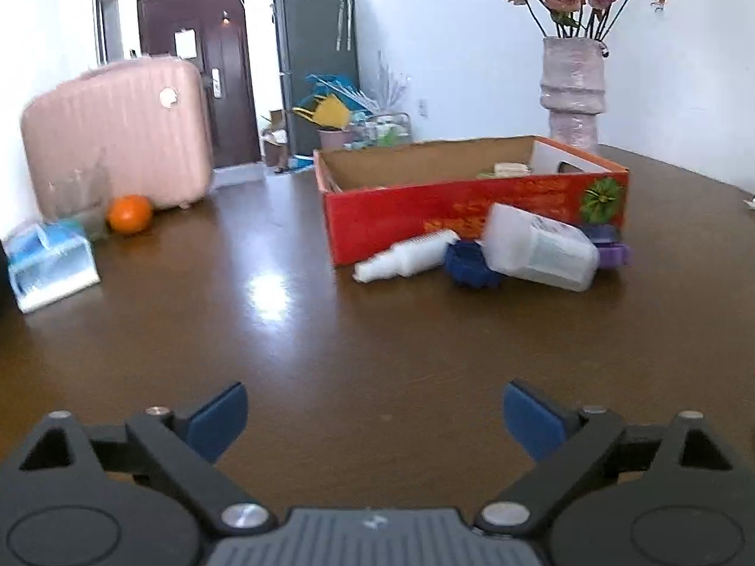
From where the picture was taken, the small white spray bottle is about 37.6 centimetres away.
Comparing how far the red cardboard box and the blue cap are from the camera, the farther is the red cardboard box.
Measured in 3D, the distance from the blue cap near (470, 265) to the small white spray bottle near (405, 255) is 5.8 centimetres.
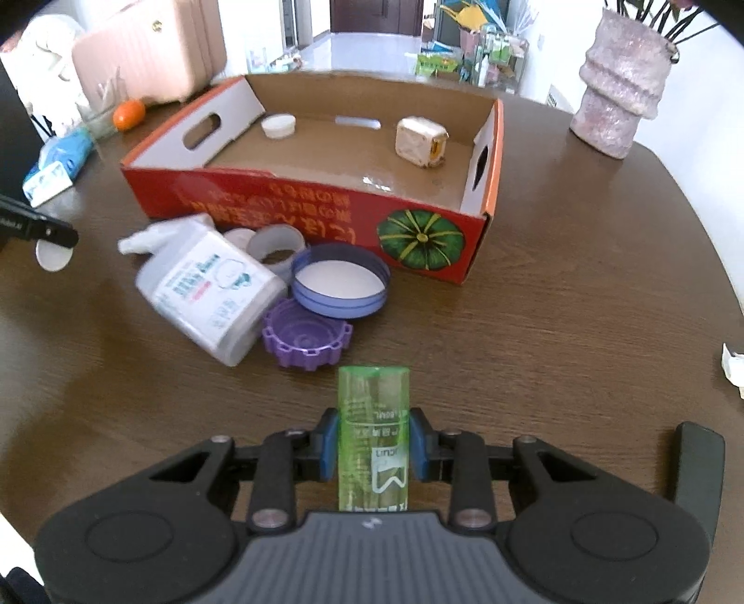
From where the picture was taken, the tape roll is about 25.7 centimetres away.
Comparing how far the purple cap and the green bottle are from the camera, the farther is the purple cap.
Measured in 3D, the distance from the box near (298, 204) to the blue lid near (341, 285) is 6.6 centimetres.
